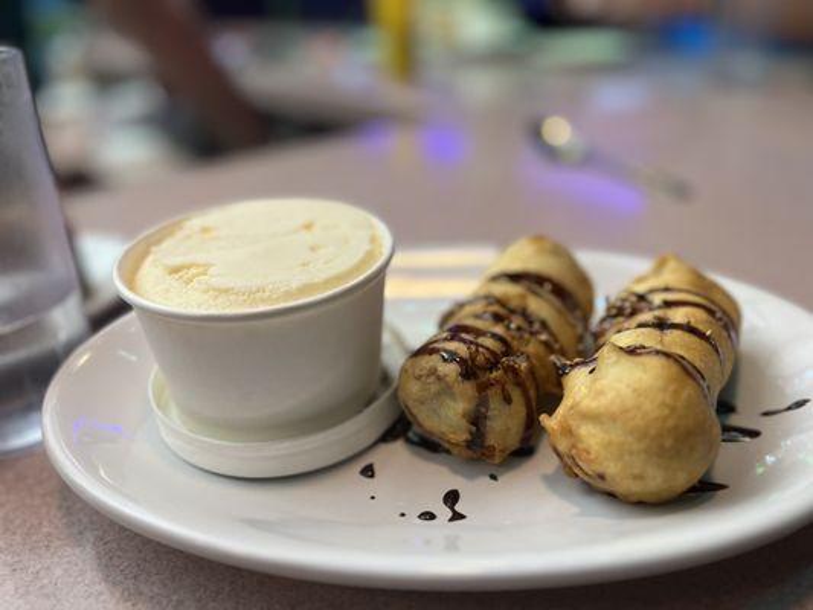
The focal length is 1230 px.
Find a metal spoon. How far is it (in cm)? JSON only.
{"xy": [591, 157], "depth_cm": 88.2}
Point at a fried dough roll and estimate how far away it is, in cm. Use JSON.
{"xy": [650, 388], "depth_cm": 38.7}
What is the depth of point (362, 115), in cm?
117.9
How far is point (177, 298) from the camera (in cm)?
43.1
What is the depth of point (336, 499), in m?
0.42
